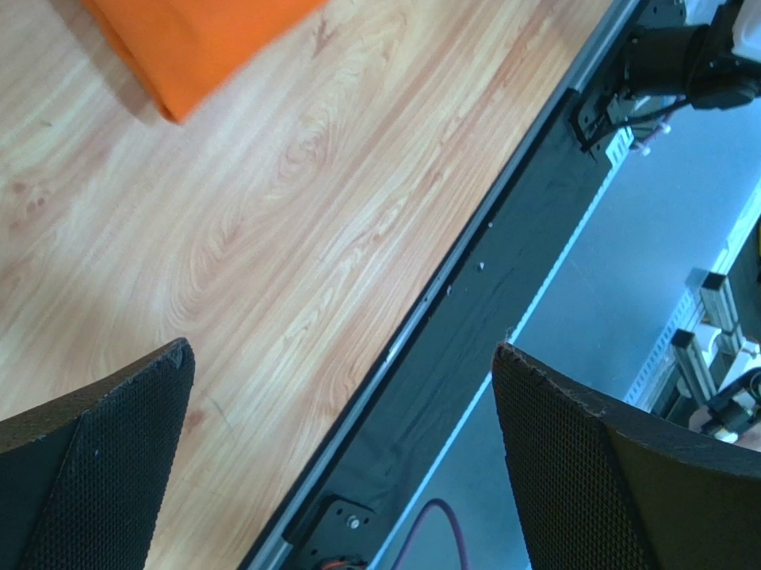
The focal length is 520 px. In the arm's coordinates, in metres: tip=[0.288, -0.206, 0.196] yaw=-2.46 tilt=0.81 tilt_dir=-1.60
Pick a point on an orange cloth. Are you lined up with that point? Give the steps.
Orange cloth: at (182, 40)
Going straight down, the gripper lands at: (158, 241)
Offset right in the image ≈ 0.019 m
Offset up in the image ≈ 0.108 m
Image right, in the arm's axes = (cos(yaw), sin(yaw)) = (cos(-2.46), sin(-2.46)) = (-0.777, -0.630)
Image up, in the arm's axes = (-sin(yaw), cos(yaw)) = (0.630, -0.777)
Move = offset right × image right + offset up × image up = 0.019 × (-0.777, -0.630) + 0.108 × (0.630, -0.777) = (0.053, -0.096) m
New position = tip + move = (0.288, -0.206) + (0.053, -0.096) = (0.341, -0.302) m
Distance to move = √(0.053² + (-0.096)²) = 0.110 m
Lined up (within 0.02 m)? 0.110 ≥ 0.02, so no
